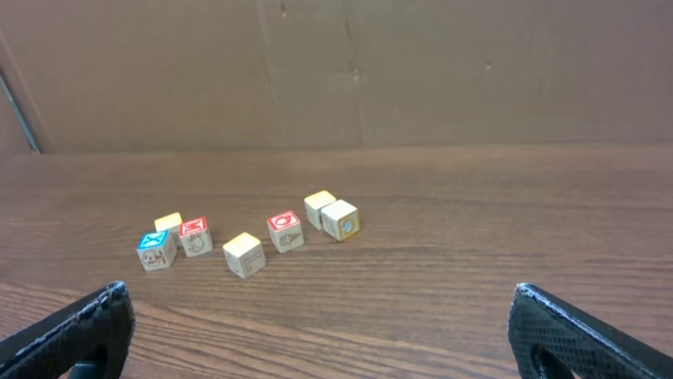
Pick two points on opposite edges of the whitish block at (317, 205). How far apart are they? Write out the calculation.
Physical span: about 4.0 cm
Edges: (310, 221), (324, 191)
Span in pixels = sqrt((324 - 310)^2 + (221 - 191)^2) = 33 px
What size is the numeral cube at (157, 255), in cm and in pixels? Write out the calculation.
Physical span: about 4.1 cm
Edges: (153, 232), (160, 269)
Span in pixels = sqrt((160 - 153)^2 + (269 - 232)^2) = 38 px
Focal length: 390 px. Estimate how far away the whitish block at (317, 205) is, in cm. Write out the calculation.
Depth = focal length * physical span / span in pixels = 390 * 4.0 / 33 = 47.3 cm
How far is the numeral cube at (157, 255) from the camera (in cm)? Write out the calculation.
Depth = focal length * physical span / span in pixels = 390 * 4.1 / 38 = 42.1 cm
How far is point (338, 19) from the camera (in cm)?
58.3
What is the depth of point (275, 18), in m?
0.612
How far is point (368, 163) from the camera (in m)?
0.594
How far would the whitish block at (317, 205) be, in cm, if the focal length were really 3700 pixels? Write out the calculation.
Depth = focal length * physical span / span in pixels = 3700 * 4.0 / 33 = 448.5 cm
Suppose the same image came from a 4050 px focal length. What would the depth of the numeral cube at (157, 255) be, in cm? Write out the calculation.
Depth = focal length * physical span / span in pixels = 4050 * 4.1 / 38 = 437.0 cm
